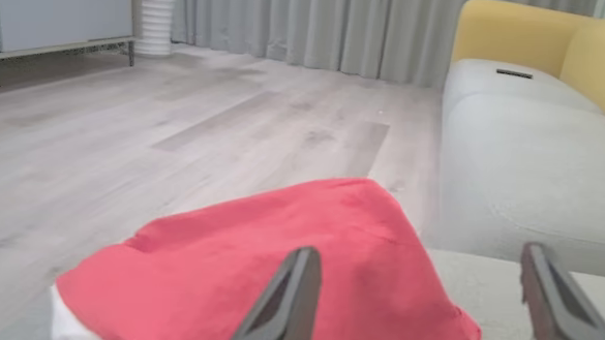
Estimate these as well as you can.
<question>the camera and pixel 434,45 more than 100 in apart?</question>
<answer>Yes</answer>
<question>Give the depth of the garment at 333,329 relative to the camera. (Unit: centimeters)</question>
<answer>23.5 cm or so.</answer>
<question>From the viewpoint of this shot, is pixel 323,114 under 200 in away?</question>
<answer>Yes</answer>
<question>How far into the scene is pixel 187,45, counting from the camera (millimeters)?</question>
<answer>Maybe 4142 mm.</answer>
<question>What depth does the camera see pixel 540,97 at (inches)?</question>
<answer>Its depth is about 62.2 in.</answer>
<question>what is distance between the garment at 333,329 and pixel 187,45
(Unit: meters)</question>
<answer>It's about 4.117 m.</answer>
